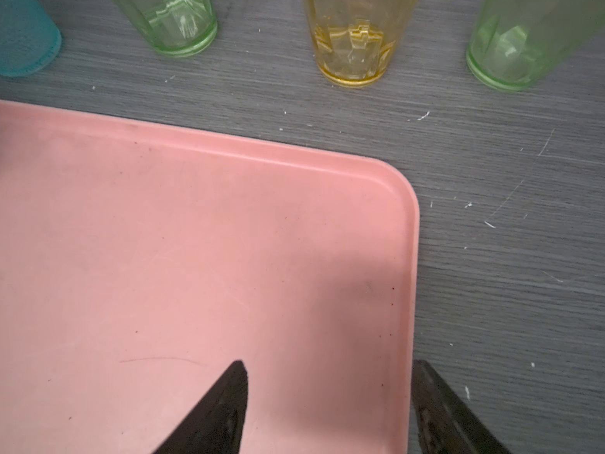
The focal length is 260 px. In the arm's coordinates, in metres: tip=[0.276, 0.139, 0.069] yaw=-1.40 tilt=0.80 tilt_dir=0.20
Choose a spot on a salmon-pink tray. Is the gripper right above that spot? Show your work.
Salmon-pink tray: pixel (175, 251)
Spot straight below the gripper: (333, 352)
Error right in the image ≈ -0.099 m
Error up in the image ≈ 0.055 m
Image right, in the arm's axes = (cos(yaw), sin(yaw)) = (cos(-1.40), sin(-1.40)) = (0.170, -0.985)
Image up, in the arm's axes = (-sin(yaw), cos(yaw)) = (0.985, 0.170)
Move = error right × image right + error up × image up = -0.099 × (0.170, -0.985) + 0.055 × (0.985, 0.170) = (0.037, 0.107) m
New position = tip + move = (0.276, 0.139) + (0.037, 0.107) = (0.313, 0.246) m
Distance to move = √(0.037² + 0.107²) = 0.113 m
Lined up (within 0.02 m)? 0.113 ≥ 0.02, so no
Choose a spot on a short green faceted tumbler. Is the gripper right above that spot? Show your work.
Short green faceted tumbler: pixel (534, 25)
Spot straight below the gripper: (333, 352)
Error right in the image ≈ 0.125 m
Error up in the image ≈ 0.174 m
Image right, in the arm's axes = (cos(yaw), sin(yaw)) = (cos(-1.40), sin(-1.40)) = (0.170, -0.985)
Image up, in the arm's axes = (-sin(yaw), cos(yaw)) = (0.985, 0.170)
Move = error right × image right + error up × image up = 0.125 × (0.170, -0.985) + 0.174 × (0.985, 0.170) = (0.193, -0.094) m
New position = tip + move = (0.276, 0.139) + (0.193, -0.094) = (0.469, 0.045) m
Distance to move = √(0.193² + (-0.094)²) = 0.215 m
Lined up (within 0.02 m)? 0.215 ≥ 0.02, so no
